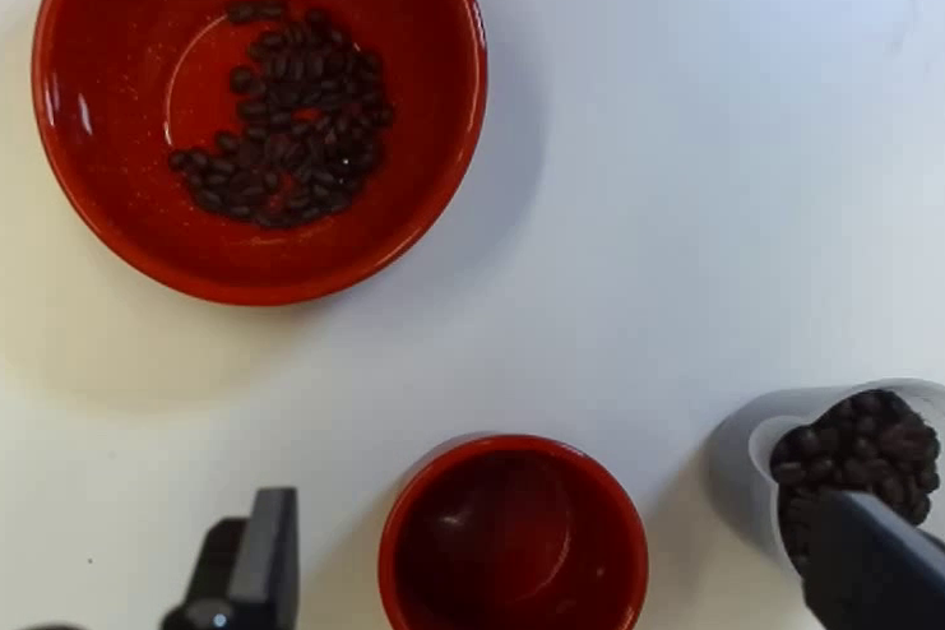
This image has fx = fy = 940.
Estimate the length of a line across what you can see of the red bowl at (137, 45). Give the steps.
Real span ≈ 15.3 cm
Edges: (40, 132), (478, 132)
Span in the image = 478 - 40 = 438 px
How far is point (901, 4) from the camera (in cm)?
38.1
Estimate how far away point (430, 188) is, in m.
0.34
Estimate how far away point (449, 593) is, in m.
0.40
